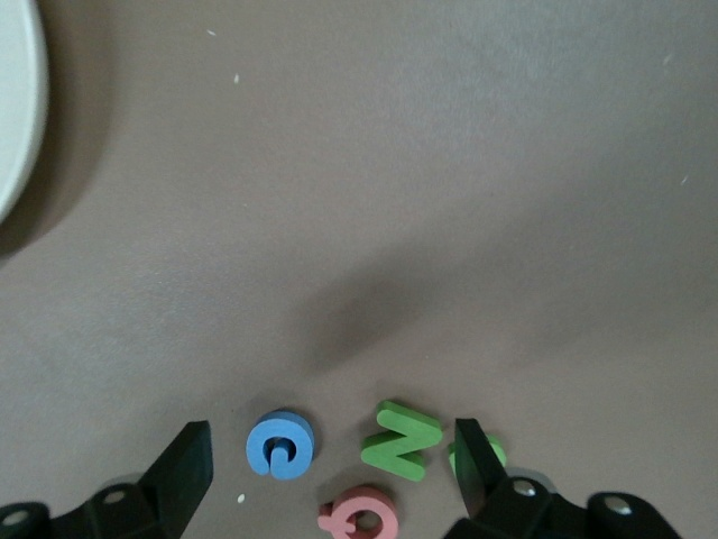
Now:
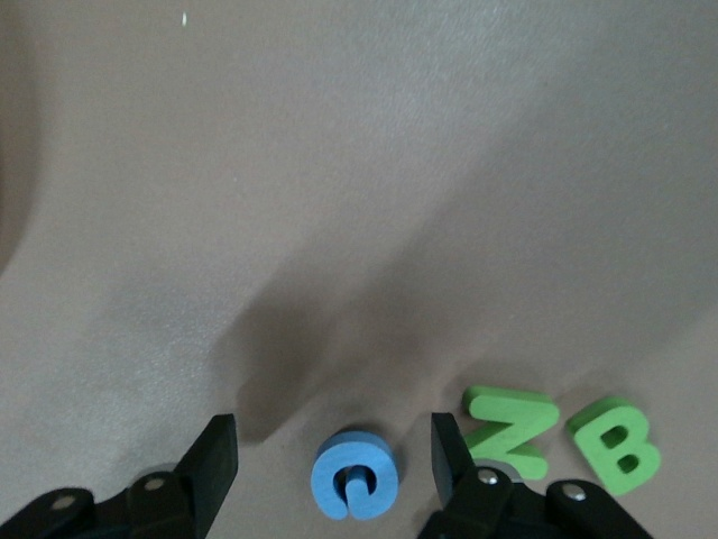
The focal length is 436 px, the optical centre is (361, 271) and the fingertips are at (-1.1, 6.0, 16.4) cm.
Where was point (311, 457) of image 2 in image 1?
[252, 423]
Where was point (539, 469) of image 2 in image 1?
[417, 474]
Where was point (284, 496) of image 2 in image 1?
[224, 448]
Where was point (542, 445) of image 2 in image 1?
[427, 457]
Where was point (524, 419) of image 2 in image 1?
[416, 435]
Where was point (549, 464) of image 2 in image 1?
[426, 471]
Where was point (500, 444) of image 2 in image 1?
[394, 448]
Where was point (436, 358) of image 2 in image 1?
[363, 374]
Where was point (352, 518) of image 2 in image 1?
[271, 476]
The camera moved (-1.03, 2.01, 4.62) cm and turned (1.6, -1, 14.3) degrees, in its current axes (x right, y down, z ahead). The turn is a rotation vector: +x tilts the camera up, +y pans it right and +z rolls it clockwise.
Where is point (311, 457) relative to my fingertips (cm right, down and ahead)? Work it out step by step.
In image 1: (252, 423)
Lens distortion: small
Without the rotation = (252, 423) rotated by (-1.6, 1, -14.3) degrees = (301, 458)
Disparity in x = 301 - 311 = -10 px
Pixels from centre = 301 - 361 = -60 px
Depth = (focal length * move right - pixels from centre * move ahead) / disparity = (436 * (-1.03) - (-60) * 4.62) / (-10) = (-449.08 - (-277.2)) / (-10) = -171.88 / (-10) = 17.2 cm
Right of the camera = (x - centre x) * depth / focal length = (311 - 361) * 17.2 / 436 = -2.0 cm
Down from the camera = (y - centre y) * depth / focal length = (457 - 271) * 17.2 / 436 = 7.3 cm
From the fingertips = (right, down, depth) - fingertips = (-2.0, 7.3, 17.2) - (-1.1, 6.0, 16.4) = (-0.9, 1.3, 0.8) cm
Between the fingers? maybe
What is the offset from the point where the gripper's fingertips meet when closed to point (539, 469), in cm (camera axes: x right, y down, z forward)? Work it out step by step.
In image 1: (417, 474)
Lens distortion: small
Without the rotation = (417, 474) rotated by (-1.6, 1, -14.3) degrees = (476, 468)
Disparity in x = 476 - 539 = -63 px
Pixels from centre = 476 - 361 = 115 px
Depth = (focal length * move right - pixels from centre * move ahead) / disparity = (436 * (-1.03) - 115 * 4.62) / (-63) = (-449.08 - 531.3) / (-63) = -980.38 / (-63) = 15.6 cm
Right of the camera = (x - centre x) * depth / focal length = (539 - 361) * 15.6 / 436 = 6.4 cm
Down from the camera = (y - centre y) * depth / focal length = (469 - 271) * 15.6 / 436 = 7.1 cm
From the fingertips = (right, down, depth) - fingertips = (6.4, 7.1, 15.6) - (-1.1, 6.0, 16.4) = (7.5, 1.1, -0.8) cm
Between the fingers? no
